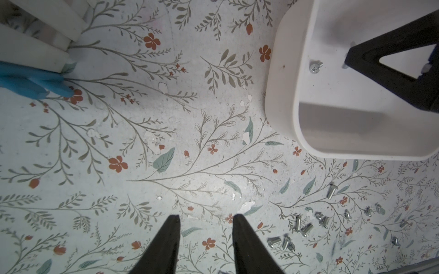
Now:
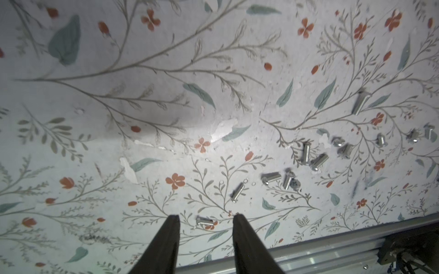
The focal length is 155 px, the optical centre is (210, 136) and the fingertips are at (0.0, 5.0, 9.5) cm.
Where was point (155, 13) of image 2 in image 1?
[215, 146]
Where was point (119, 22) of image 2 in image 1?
[195, 150]
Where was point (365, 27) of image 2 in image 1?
[330, 150]
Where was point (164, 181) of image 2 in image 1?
[201, 243]
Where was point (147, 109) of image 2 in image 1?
[200, 196]
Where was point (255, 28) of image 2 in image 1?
[269, 152]
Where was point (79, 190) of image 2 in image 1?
[142, 250]
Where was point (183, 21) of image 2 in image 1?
[229, 149]
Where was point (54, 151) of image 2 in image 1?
[135, 223]
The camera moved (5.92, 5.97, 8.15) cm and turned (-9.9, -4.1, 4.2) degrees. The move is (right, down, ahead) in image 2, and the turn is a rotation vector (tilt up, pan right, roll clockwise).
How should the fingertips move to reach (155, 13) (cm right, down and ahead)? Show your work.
Same point in image 1: (215, 146)
Lens distortion: small
Corrected for the turn = (215, 146) rotated by (9.9, 4.1, -4.2) degrees = (226, 118)
Parallax in y = 118 - 13 = 105 px
Pixels from centre = 118 - 136 = -18 px
Depth = (focal length × move down - pixels from centre × move ahead) / parallax = (155 × 5.97 - (-18) × 8.15) / 105 = (925.35 - (-146.7)) / 105 = 1072.05 / 105 = 10.2 cm
Right of the camera ≈ -3.6 cm
Down from the camera ≈ -7.6 cm
From the fingertips = (right, down, depth) - fingertips = (-3.6, -7.6, 10.2) - (0.0, 5.0, 9.5) = (-3.6, -12.6, 0.7) cm
Would the fingertips close on that exact spot? no
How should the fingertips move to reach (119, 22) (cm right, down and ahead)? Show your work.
Same point in image 1: (195, 150)
Lens distortion: small
Corrected for the turn = (195, 150) rotated by (9.9, 4.1, -4.2) degrees = (206, 124)
Parallax in y = 124 - 22 = 102 px
Pixels from centre = 124 - 136 = -12 px
Depth = (focal length × move down - pixels from centre × move ahead) / parallax = (155 × 5.97 - (-12) × 8.15) / 102 = (925.35 - (-97.8)) / 102 = 1023.15 / 102 = 10.0 cm
Right of the camera ≈ -5.9 cm
Down from the camera ≈ -7.0 cm
From the fingertips = (right, down, depth) - fingertips = (-5.9, -7.0, 10.0) - (0.0, 5.0, 9.5) = (-5.9, -12.0, 0.5) cm
Would the fingertips close on that exact spot? no
